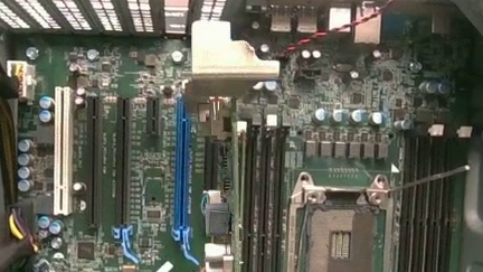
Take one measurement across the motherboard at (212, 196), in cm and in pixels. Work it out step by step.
True size ≈ 31.6 cm
Opposite edges: (23, 199), (460, 194)
Apparent size = sqrt((460 - 23)^2 + (199 - 194)^2) = 437 px
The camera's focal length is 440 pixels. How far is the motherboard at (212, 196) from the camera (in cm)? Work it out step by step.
Distance = focal length * true size / apparent size = 440 * 31.6 / 437 = 31.8 cm
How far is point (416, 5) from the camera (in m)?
0.283
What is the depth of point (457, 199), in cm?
32.1
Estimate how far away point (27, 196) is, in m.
0.308
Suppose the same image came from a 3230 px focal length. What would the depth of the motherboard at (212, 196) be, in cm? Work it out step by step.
Distance = focal length * true size / apparent size = 3230 * 31.6 / 437 = 233.6 cm
